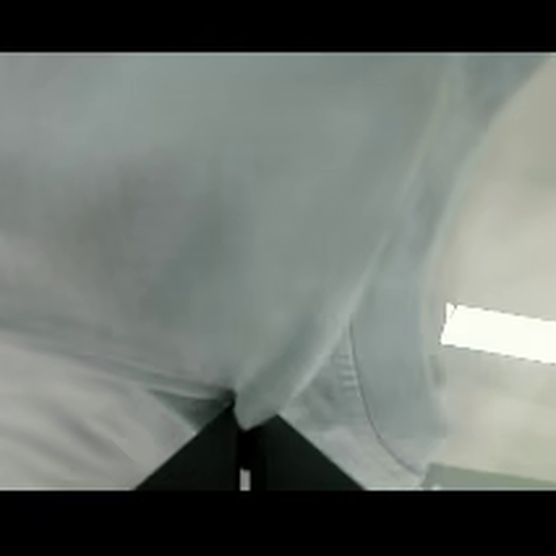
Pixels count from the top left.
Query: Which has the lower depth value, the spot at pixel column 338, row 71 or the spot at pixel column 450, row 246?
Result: the spot at pixel column 338, row 71
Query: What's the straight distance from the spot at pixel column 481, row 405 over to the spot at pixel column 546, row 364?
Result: 0.029 metres
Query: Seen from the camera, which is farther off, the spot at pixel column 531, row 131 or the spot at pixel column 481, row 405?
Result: the spot at pixel column 481, row 405
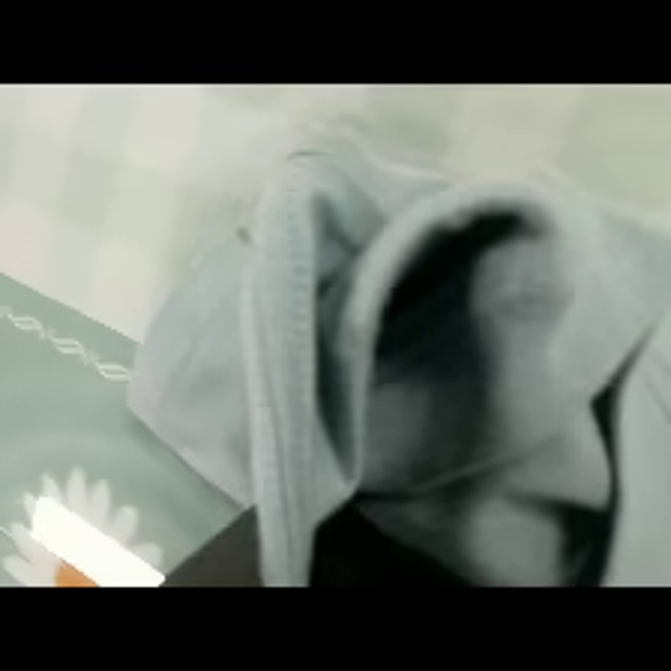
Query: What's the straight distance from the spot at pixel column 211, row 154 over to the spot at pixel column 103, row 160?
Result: 0.066 metres
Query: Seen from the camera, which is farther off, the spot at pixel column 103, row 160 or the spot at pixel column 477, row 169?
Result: the spot at pixel column 103, row 160
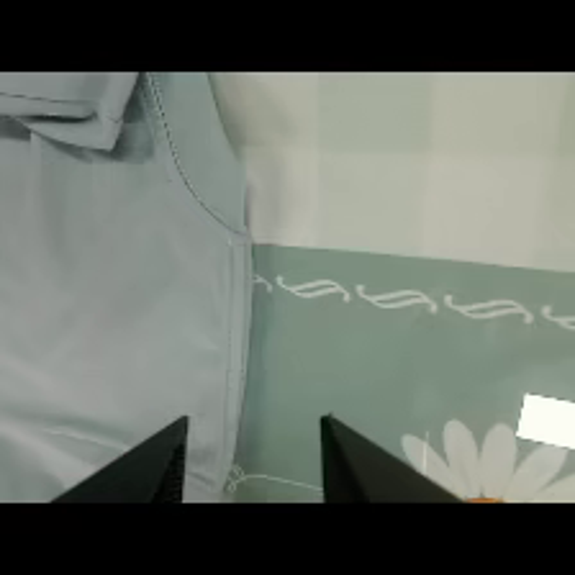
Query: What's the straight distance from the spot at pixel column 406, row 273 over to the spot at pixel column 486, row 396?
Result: 0.068 metres
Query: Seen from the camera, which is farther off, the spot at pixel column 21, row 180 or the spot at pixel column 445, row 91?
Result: the spot at pixel column 21, row 180
